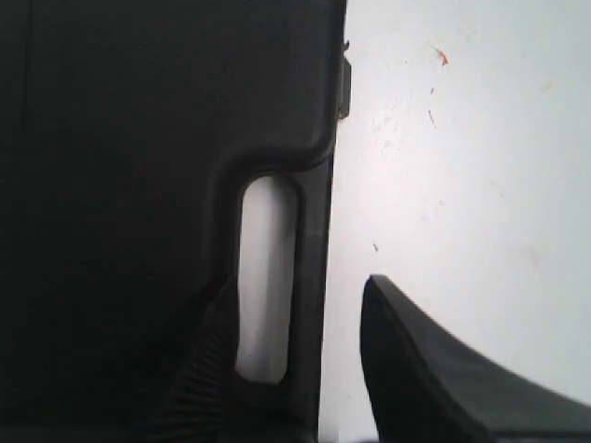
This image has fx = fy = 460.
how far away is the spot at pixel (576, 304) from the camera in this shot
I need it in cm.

23.7 cm.

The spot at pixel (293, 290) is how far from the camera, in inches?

7.6 in.

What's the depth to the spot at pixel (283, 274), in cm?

22.8 cm.

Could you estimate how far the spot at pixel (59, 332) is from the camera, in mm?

172 mm.

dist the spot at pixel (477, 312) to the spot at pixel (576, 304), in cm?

5.1 cm.

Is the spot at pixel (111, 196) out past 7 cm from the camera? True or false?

True.

